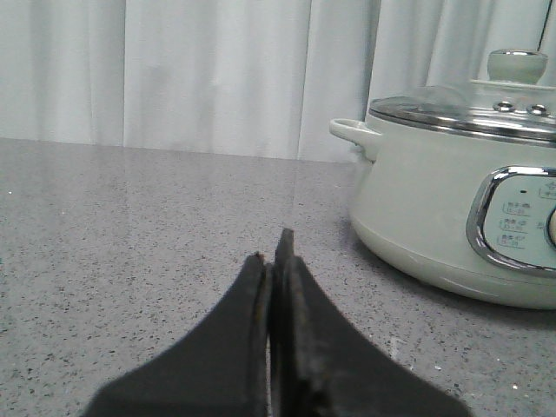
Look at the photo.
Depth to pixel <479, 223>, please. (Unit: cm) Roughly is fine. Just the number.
30
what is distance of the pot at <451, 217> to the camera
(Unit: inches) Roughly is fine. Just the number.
12
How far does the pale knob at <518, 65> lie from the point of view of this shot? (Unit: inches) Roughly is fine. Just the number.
14
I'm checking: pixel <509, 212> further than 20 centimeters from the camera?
yes
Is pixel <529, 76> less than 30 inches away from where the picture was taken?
yes
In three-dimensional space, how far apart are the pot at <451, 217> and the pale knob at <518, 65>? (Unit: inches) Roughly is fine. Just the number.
6
